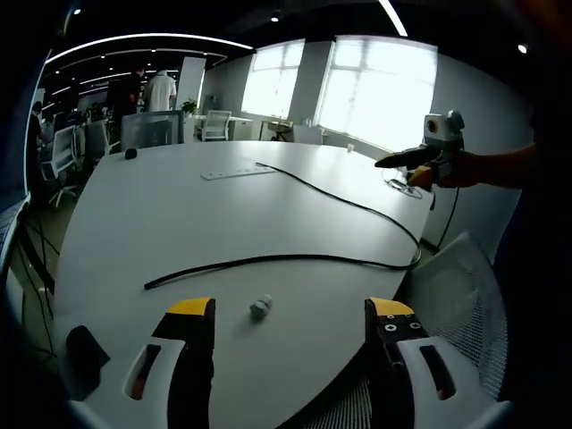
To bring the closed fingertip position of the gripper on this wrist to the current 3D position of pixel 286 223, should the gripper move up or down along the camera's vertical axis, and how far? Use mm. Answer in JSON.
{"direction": "up", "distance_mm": 43}

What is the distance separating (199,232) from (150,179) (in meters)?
0.34

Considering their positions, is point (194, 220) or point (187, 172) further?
point (187, 172)

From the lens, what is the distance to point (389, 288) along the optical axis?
30.8 cm

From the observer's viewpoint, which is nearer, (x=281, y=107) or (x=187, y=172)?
(x=187, y=172)

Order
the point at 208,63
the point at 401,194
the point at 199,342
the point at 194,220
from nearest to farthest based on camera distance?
the point at 199,342 → the point at 194,220 → the point at 401,194 → the point at 208,63

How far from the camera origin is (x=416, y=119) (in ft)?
6.00

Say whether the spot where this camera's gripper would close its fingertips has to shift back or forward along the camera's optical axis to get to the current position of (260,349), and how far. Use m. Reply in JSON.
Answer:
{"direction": "forward", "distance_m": 0.067}

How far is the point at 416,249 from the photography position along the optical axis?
448mm

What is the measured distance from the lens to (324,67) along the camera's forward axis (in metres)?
2.47

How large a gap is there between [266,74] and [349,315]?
4.87 m

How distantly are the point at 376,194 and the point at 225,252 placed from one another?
71.0 cm

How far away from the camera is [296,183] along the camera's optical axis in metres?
0.66

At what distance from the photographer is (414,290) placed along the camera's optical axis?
0.29 metres

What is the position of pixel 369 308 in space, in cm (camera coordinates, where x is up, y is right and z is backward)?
(-5.7, 5.0, -10.0)

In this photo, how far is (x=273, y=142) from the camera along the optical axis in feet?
4.37

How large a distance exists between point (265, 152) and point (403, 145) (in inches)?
81.63

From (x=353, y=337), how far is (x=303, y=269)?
0.473 feet

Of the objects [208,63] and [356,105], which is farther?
[208,63]

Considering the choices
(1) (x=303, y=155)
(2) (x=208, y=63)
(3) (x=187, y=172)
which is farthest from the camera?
(2) (x=208, y=63)

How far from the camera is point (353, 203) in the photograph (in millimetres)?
614

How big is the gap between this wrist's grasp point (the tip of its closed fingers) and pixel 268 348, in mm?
124

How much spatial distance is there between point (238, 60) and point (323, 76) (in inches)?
141.32

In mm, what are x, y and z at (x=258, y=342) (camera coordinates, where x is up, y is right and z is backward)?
(-151, -37, -190)

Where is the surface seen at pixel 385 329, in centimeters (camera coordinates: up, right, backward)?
(-5.4, 4.6, -7.1)

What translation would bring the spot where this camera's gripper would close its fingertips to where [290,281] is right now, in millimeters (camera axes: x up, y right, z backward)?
(-44, -3, -172)

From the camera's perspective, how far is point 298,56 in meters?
2.83
